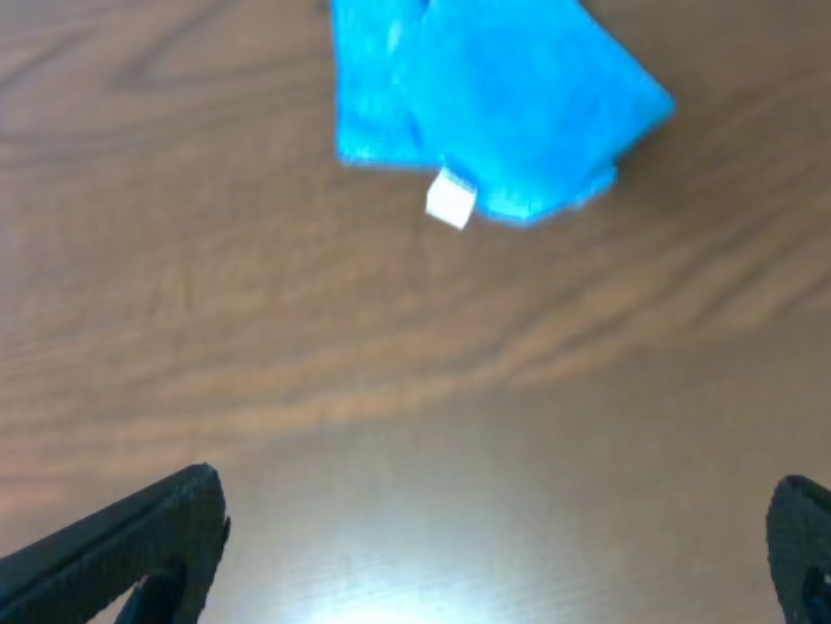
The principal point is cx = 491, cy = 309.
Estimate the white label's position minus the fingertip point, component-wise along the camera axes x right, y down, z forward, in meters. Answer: [-0.019, -0.088, 0.176]
